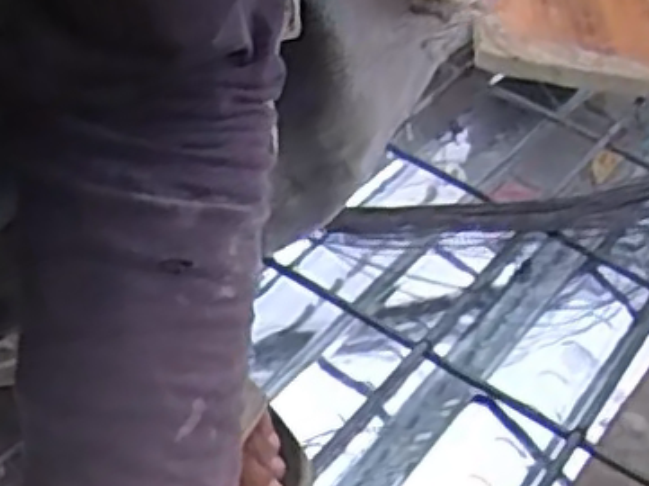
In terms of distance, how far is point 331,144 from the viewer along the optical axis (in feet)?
1.546

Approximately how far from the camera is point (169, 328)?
0.325m

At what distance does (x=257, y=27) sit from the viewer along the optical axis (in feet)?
1.100

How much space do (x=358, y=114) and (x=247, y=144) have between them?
0.134m

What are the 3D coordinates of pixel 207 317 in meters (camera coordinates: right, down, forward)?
(-0.038, 0.024, 0.333)

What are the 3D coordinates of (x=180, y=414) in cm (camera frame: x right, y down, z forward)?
(-4.6, 5.4, 32.5)

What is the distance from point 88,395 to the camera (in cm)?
32.0

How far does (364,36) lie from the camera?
431 mm

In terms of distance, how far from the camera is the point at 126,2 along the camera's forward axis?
29.6 centimetres

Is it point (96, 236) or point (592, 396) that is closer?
point (96, 236)

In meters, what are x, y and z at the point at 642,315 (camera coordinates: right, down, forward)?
(0.223, 0.051, 0.735)

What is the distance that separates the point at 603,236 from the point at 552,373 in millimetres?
170

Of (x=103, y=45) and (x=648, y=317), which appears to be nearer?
(x=103, y=45)

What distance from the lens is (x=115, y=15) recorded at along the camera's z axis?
0.976 feet

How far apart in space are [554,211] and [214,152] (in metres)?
0.465

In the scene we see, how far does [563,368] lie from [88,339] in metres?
0.432

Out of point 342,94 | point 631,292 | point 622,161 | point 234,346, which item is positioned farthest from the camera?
point 622,161

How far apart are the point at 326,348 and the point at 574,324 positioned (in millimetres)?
167

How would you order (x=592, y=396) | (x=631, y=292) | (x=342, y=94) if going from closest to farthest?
(x=342, y=94), (x=592, y=396), (x=631, y=292)

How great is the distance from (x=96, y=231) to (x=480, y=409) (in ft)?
1.252

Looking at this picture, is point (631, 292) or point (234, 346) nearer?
point (234, 346)

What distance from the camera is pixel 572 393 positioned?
66.2 cm

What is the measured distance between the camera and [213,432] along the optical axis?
0.330 m
